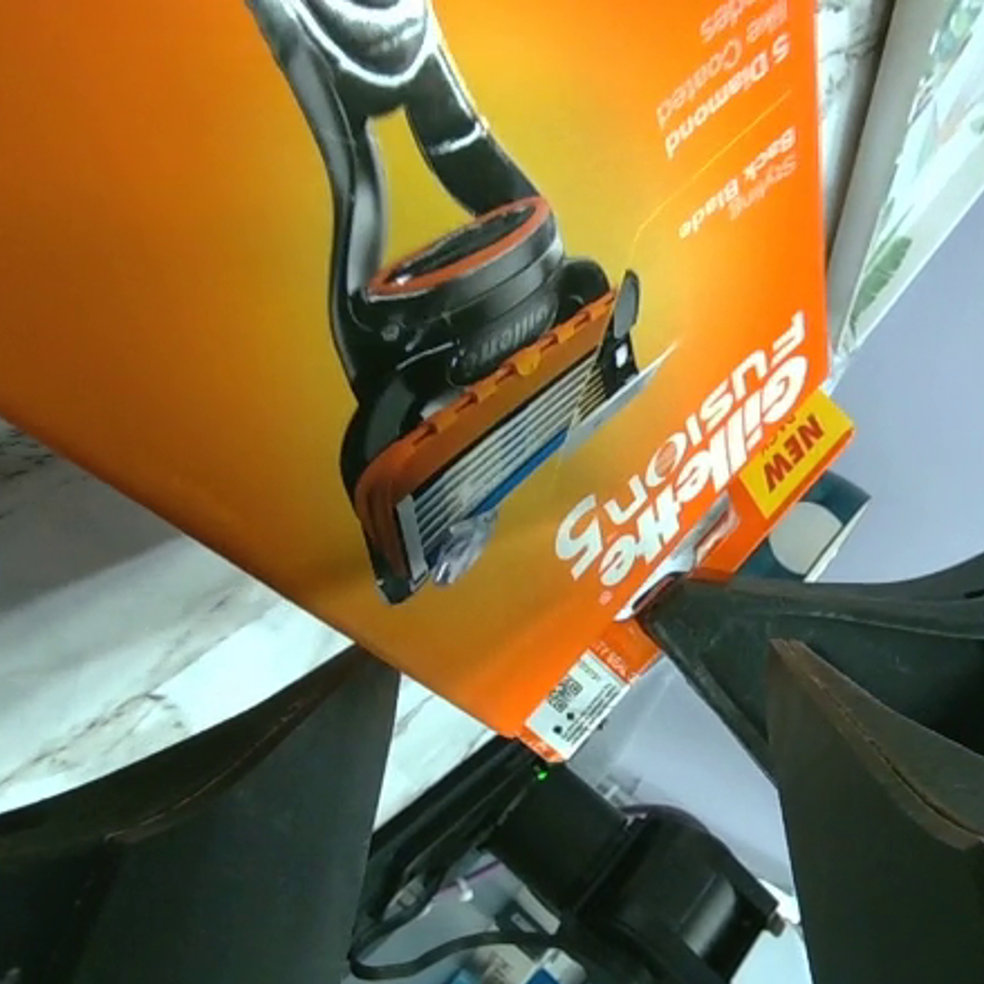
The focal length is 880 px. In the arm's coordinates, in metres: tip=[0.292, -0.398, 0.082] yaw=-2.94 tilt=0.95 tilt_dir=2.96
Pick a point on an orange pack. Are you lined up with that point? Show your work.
Orange pack: at (424, 296)
Going straight down, the gripper lands at: (549, 636)
Offset right in the image ≈ 0.007 m, after correcting for the viewing angle (in raw pixels, the point is left of the landing spot)
Offset up in the image ≈ 0.072 m
Image right, in the arm's axes = (cos(yaw), sin(yaw)) = (cos(-2.94), sin(-2.94)) = (-0.980, -0.200)
Image up, in the arm's axes = (-sin(yaw), cos(yaw)) = (0.200, -0.980)
Move = offset right × image right + offset up × image up = 0.007 × (-0.980, -0.200) + 0.072 × (0.200, -0.980) = (0.008, -0.072) m
Goal = tip + move = (0.292, -0.398) + (0.008, -0.072) = (0.300, -0.470) m
Distance to move = √(0.008² + (-0.072)²) = 0.072 m
Lined up (within 0.02 m)? 0.072 ≥ 0.02, so no
